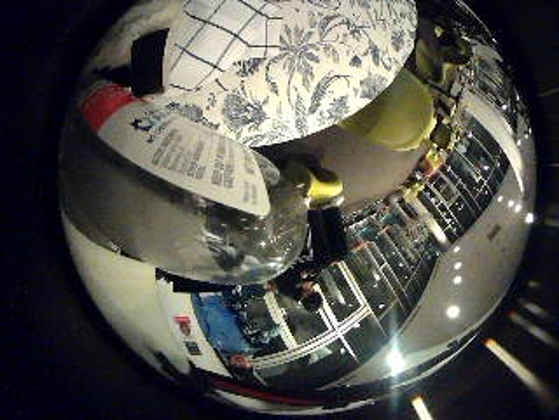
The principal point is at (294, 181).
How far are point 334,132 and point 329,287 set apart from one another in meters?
4.40

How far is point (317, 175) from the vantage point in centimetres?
148.7

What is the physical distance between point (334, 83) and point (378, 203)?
189.83 inches

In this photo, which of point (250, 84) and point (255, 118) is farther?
point (255, 118)

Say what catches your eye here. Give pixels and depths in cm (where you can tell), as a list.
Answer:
- clear plastic spray bottle [201, 210]
- cloth [297, 62]: 20.0 cm

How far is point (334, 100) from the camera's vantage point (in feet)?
0.94

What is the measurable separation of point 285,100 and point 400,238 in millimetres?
5474

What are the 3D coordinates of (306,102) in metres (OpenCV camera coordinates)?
(0.021, -0.161, 0.268)

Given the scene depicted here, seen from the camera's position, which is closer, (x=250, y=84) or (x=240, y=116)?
(x=250, y=84)

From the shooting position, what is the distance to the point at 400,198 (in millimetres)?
4235

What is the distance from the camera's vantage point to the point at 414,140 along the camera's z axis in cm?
52.7

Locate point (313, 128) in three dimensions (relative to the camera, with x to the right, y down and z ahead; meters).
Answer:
(0.042, -0.120, 0.325)

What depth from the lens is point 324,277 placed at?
3.40m

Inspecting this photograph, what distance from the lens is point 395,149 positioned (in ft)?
1.98

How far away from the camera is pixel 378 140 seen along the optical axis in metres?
0.63

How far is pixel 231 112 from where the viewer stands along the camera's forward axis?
22.0 centimetres

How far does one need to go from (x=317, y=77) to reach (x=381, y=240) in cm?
519.7

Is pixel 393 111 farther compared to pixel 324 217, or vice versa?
pixel 324 217
